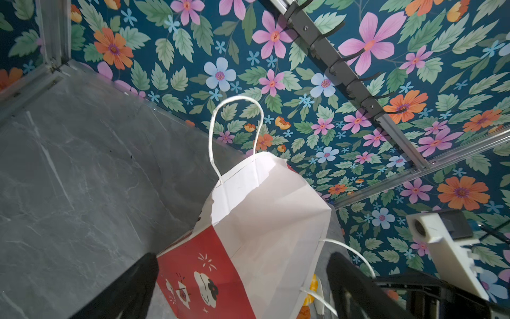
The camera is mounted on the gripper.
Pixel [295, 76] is 30.0 cm above the table.
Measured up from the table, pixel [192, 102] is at 5.7 cm.
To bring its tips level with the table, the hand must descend 32.8 cm.
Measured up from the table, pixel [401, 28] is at 51.5 cm.
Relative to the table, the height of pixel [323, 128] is 24.4 cm.
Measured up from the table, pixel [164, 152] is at 0.0 cm.
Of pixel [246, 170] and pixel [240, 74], pixel [240, 74] is lower.
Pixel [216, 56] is 20.9 cm above the table.
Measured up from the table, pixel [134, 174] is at 0.0 cm.
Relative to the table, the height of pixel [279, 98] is 22.8 cm.
